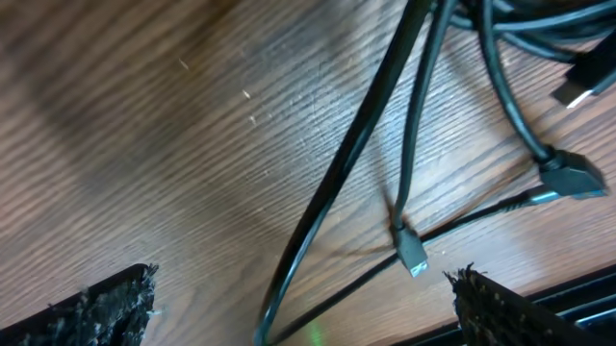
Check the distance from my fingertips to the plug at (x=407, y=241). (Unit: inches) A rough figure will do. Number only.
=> 4
